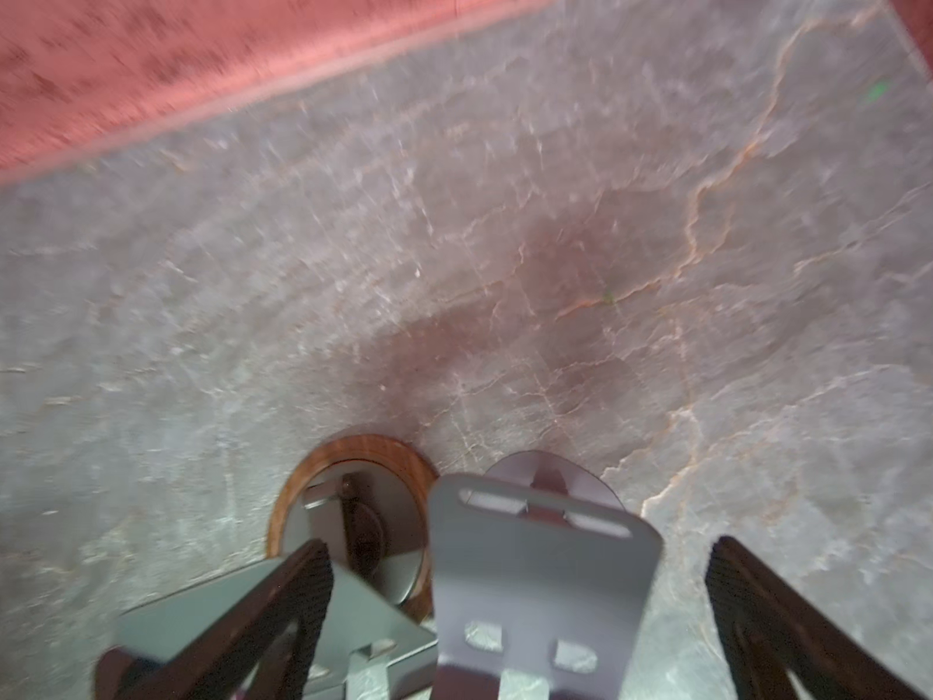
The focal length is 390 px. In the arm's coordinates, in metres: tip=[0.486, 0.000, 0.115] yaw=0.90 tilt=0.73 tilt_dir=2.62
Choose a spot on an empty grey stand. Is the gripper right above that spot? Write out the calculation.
Empty grey stand: pixel (542, 563)
Spot straight below the gripper: (512, 557)
Error right in the picture: about 0.008 m
Error up in the picture: about -0.002 m
Picture right, in the arm's axes = (cos(yaw), sin(yaw)) = (cos(0.90), sin(0.90)) = (0.622, 0.783)
Picture up, in the arm's axes = (-sin(yaw), cos(yaw)) = (-0.783, 0.622)
Move = error right * picture right + error up * picture up = 0.008 * (0.622, 0.783) + (-0.002) * (-0.783, 0.622) = (0.007, 0.005) m
New position = tip + move = (0.486, 0.000) + (0.007, 0.005) = (0.493, 0.005) m
Length of the move = sqrt(0.007^2 + 0.005^2) = 0.009 m
Lined up (within 0.02 m)? 0.009 < 0.02, so yes
